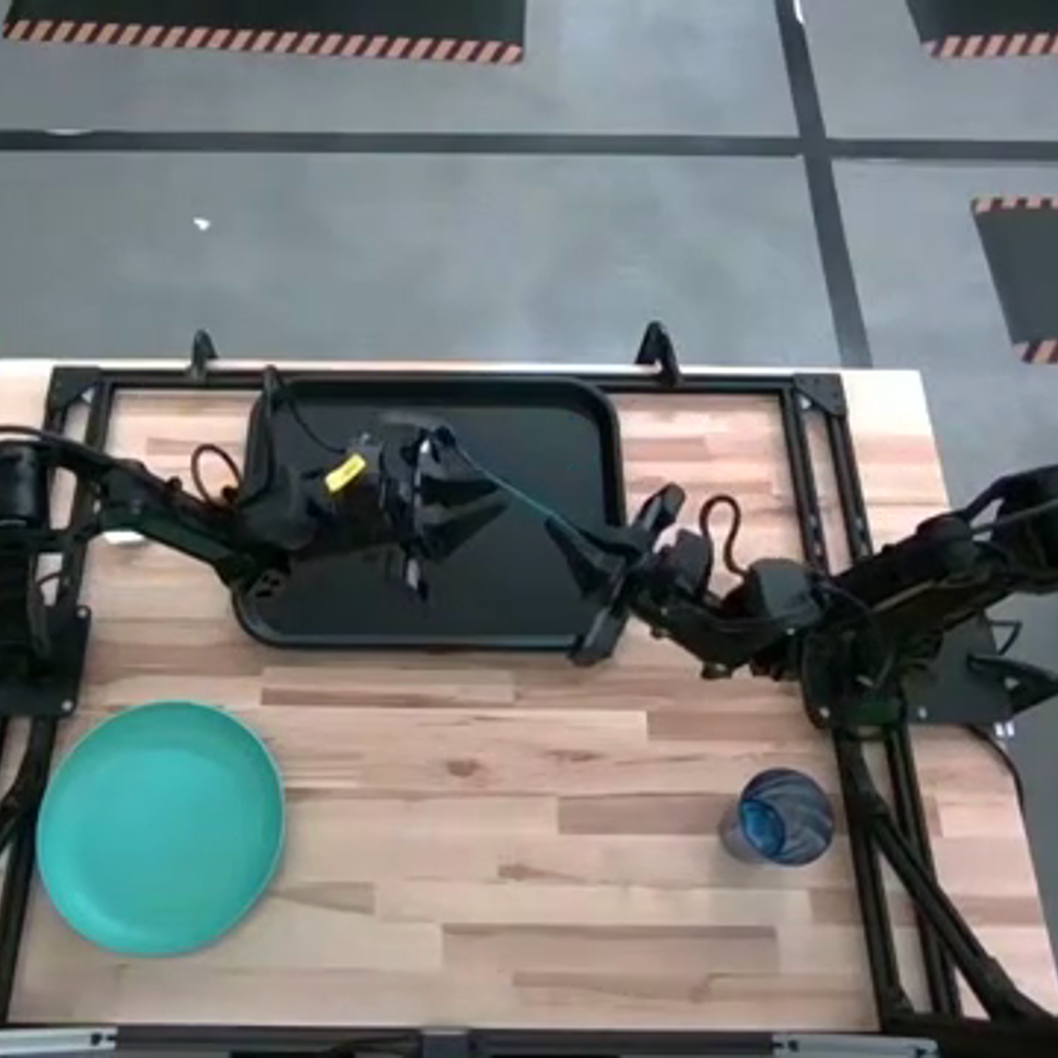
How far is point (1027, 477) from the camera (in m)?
0.70
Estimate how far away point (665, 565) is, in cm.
75.1
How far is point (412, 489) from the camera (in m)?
0.86
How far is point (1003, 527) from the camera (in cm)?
73.5
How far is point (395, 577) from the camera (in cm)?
78.1
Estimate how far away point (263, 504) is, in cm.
80.1
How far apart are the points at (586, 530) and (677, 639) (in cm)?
12.4
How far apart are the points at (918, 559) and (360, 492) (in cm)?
44.6
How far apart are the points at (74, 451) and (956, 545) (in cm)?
67.9
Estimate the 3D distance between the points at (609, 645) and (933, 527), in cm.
26.0
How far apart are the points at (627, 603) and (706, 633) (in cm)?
7.2
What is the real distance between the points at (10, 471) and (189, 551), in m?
0.17
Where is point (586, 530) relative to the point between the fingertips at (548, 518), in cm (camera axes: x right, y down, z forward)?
3.3, 1.0, -0.4
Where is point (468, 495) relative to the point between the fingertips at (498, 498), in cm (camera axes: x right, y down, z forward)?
-2.5, -0.3, 2.5
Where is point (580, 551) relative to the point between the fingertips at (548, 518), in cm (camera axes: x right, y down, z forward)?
2.6, 2.8, -1.2
